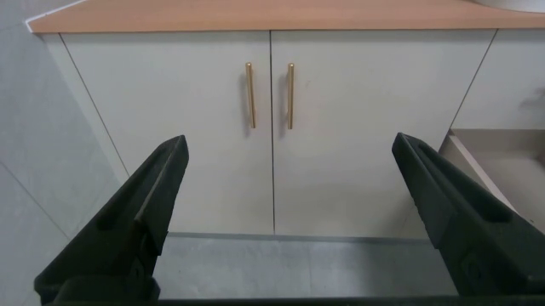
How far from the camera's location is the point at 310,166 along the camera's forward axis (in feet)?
2.38

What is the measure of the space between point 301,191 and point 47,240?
59.1 cm

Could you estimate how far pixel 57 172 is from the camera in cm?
56.9

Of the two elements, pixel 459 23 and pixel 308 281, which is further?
pixel 308 281

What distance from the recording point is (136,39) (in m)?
0.52

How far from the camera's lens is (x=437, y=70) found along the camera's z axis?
1.781 ft

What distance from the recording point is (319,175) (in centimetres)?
74.4

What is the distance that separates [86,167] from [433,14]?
80.2 centimetres

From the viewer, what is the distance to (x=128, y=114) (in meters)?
0.63

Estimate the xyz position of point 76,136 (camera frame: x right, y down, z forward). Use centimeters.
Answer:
(-44.9, -4.1, 61.5)

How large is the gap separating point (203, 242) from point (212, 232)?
12.3cm

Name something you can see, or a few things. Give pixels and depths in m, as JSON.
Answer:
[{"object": "pale cabinet doors", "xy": [272, 128], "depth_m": 0.648}]

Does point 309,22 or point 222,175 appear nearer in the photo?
point 309,22

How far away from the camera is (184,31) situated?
505 millimetres

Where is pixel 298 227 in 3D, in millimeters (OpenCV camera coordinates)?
(75, 236, 903)

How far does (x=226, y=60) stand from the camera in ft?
1.77

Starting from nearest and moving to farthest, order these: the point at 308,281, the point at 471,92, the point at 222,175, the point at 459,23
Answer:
1. the point at 459,23
2. the point at 471,92
3. the point at 222,175
4. the point at 308,281

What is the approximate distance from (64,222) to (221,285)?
0.51m
